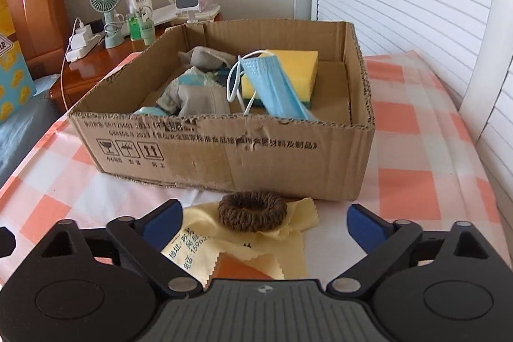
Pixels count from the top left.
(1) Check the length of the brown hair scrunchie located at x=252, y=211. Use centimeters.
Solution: 4.8 cm
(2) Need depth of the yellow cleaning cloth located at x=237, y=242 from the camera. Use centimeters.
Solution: 17.2 cm
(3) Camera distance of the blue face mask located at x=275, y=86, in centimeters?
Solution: 18.8 cm
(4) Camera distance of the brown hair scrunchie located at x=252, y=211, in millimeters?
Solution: 186 mm
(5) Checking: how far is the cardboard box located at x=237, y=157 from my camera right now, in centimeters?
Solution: 19.3 cm
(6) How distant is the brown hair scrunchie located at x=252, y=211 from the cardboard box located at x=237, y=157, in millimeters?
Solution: 39 mm
